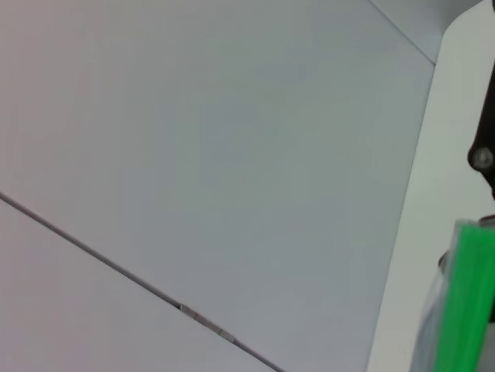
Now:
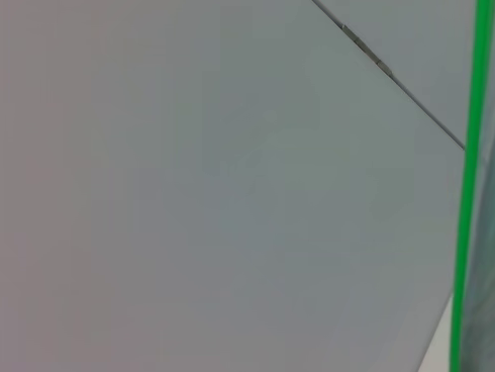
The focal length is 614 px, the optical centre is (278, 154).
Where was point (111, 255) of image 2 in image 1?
out of view
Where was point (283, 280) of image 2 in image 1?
out of view
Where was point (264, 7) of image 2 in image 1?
[97, 310]
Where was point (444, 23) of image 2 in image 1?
[279, 275]
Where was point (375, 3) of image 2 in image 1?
[210, 274]
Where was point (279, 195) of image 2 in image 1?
out of view
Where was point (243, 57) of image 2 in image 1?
[79, 367]
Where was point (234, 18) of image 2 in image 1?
[66, 330]
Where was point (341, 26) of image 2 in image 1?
[179, 306]
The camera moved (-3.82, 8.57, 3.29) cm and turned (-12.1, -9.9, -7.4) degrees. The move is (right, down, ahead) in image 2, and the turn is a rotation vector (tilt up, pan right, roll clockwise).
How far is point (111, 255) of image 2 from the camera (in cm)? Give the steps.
Same point in image 1: out of view, so can't triangulate
Estimated depth ≈ 32.3 cm
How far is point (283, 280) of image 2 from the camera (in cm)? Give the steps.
Same point in image 1: out of view, so can't triangulate
Estimated depth ≈ 36.9 cm
